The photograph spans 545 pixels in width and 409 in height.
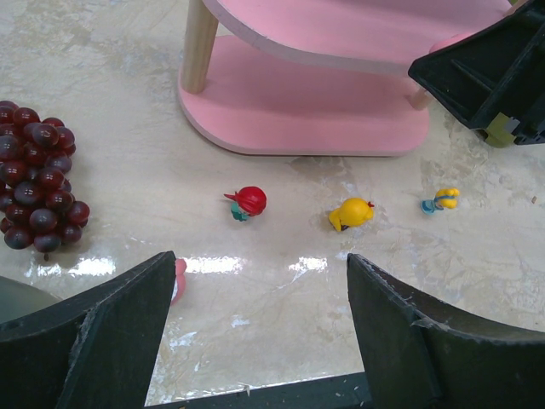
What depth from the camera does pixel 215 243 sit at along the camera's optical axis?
15.11 inches

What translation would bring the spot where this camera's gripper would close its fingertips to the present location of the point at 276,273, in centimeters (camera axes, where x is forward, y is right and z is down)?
(24.8, 0.6, 5.5)

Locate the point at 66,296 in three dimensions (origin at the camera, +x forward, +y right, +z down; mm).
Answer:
(317, -204, 86)

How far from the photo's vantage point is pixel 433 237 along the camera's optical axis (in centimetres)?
49.6

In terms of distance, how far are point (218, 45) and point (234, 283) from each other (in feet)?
1.021

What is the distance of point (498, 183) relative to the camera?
0.590 m

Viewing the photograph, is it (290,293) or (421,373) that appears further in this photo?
(290,293)

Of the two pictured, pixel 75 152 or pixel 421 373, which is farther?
pixel 75 152

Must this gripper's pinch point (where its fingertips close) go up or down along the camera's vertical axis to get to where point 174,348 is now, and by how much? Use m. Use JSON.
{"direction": "down", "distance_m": 0.119}

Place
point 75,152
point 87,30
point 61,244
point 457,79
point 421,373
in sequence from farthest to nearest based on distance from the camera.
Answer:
point 87,30, point 75,152, point 61,244, point 457,79, point 421,373

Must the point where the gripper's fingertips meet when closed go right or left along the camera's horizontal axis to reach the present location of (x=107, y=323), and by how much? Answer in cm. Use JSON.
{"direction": "left", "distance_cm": 3.6}

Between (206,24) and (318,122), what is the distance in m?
0.198

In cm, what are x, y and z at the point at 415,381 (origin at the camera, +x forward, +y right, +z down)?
(7.9, 3.3, 4.2)

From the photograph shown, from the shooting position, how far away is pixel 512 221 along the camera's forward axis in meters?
0.569

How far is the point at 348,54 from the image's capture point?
277 millimetres

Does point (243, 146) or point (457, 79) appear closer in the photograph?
point (457, 79)

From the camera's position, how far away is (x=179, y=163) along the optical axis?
1.314 ft

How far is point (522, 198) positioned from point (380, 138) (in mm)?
328

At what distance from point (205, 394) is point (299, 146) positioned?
0.996ft

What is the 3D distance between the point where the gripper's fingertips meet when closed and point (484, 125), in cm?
17.2

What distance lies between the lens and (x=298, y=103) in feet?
1.498

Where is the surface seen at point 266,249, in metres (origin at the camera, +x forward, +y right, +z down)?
(0.403, -0.013, 0.051)

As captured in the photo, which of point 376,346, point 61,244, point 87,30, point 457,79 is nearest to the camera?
point 376,346

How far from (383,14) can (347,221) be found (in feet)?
0.726

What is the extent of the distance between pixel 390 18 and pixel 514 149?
0.487 meters

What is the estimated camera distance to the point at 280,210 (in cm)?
42.6

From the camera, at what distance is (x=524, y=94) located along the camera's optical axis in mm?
191
